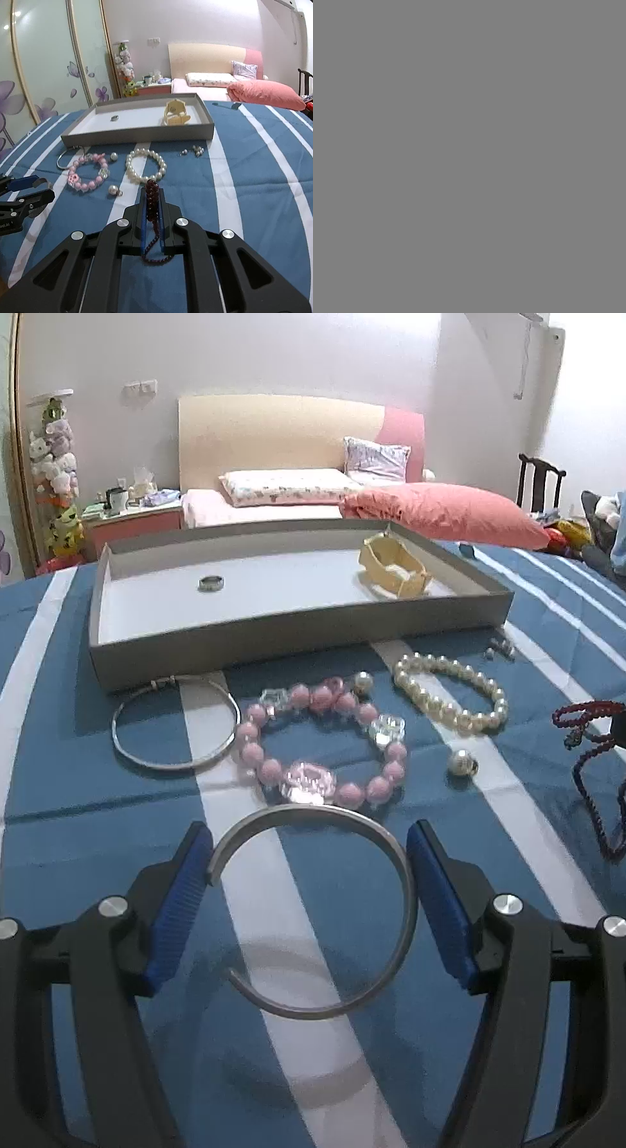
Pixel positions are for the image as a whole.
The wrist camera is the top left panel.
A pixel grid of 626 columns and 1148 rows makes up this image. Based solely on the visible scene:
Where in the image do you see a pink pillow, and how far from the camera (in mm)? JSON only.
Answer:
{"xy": [265, 92], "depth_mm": 859}

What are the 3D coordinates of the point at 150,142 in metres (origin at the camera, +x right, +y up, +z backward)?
(-0.012, 0.027, -0.280)

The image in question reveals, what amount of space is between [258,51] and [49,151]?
269.3 cm

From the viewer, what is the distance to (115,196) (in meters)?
0.191

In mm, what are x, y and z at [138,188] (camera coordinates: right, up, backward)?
(-25, -44, -199)

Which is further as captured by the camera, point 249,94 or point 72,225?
point 249,94

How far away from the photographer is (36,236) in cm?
13.7

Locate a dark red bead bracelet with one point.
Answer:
(151, 200)

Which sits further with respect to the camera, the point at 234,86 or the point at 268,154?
the point at 234,86

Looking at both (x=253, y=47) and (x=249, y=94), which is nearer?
(x=249, y=94)

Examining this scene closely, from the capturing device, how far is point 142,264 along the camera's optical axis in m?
0.119

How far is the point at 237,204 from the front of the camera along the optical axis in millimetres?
157

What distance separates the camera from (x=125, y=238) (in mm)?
69

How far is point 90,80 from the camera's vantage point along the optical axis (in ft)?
4.722

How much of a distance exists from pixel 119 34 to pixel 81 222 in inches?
97.11

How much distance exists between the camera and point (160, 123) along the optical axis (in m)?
0.333

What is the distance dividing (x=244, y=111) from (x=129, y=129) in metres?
0.322

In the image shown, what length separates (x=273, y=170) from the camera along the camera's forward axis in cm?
18.4

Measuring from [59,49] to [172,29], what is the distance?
5.061 feet
